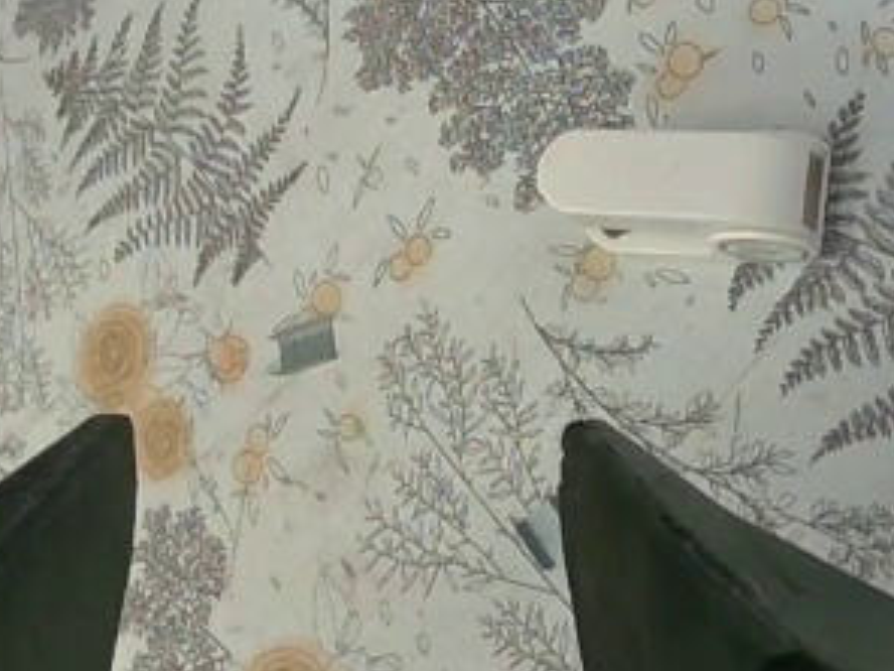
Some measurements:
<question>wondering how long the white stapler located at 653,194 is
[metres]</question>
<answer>0.065</answer>
